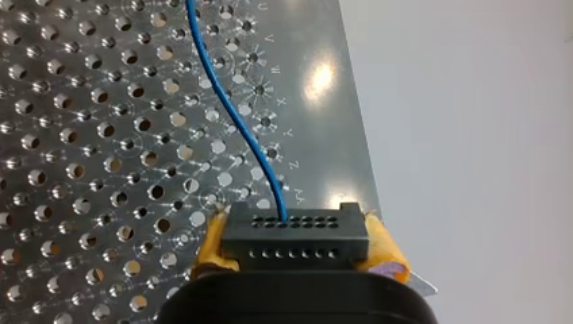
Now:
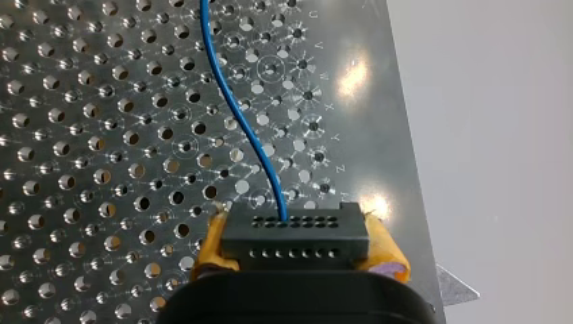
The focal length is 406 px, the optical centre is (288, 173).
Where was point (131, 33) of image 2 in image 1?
[68, 24]
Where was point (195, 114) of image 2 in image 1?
[138, 109]
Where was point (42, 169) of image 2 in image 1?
out of view
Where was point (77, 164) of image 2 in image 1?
[9, 164]
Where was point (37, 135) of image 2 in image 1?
out of view
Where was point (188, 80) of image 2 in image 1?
[130, 74]
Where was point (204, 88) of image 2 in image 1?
[148, 82]
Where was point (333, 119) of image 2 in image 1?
[285, 114]
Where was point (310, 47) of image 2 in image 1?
[260, 41]
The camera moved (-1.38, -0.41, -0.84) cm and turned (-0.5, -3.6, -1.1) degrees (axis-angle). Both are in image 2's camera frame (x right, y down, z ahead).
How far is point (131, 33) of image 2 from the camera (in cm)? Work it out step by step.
Same point in image 1: (68, 24)
Lens distortion: small
Corrected for the turn = (68, 24) rotated by (0.5, 3.6, 1.1) degrees = (102, 21)
Disparity in x = 102 - 131 = -29 px
Pixels from centre = 102 - 288 = -186 px
Depth = (focal length * move right - pixels from centre * move ahead) / disparity = (406 * (-1.38) - (-186) * (-0.84)) / (-29) = (-560.28 - 156.24) / (-29) = -716.52 / (-29) = 24.7 cm
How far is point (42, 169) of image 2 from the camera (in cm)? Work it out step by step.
Same point in image 1: out of view, so can't triangulate
Depth by eye ~ 23.9 cm
